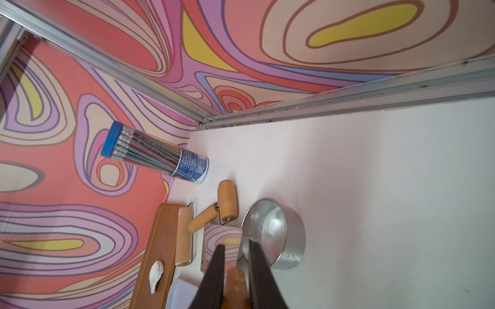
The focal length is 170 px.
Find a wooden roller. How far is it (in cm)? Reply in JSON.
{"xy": [227, 198], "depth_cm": 29.0}
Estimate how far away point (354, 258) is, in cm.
15.3
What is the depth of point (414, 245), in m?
0.129
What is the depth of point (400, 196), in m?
0.144
